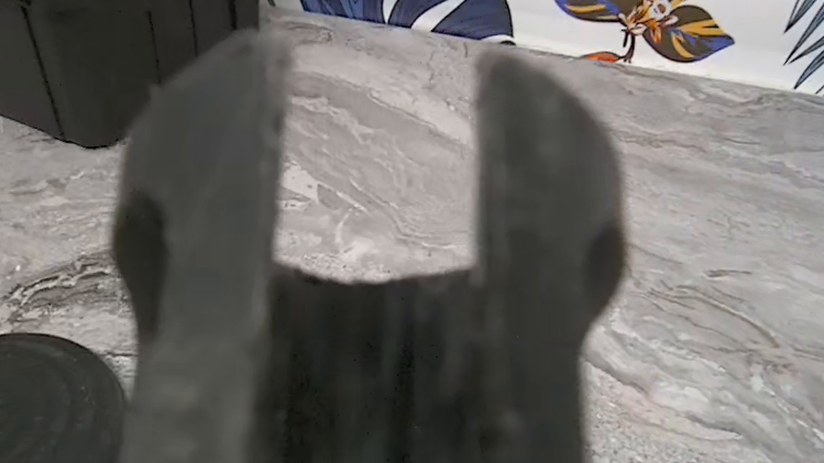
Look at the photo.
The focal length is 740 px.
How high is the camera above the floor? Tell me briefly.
It's 24.4 cm up.
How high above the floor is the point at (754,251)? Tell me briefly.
It's 0.0 cm up.
